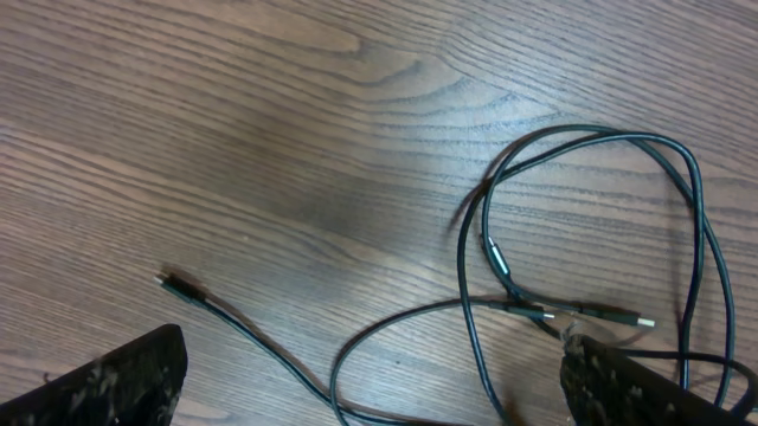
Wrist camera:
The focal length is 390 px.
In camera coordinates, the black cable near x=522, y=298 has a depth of twenty-seven centimetres.
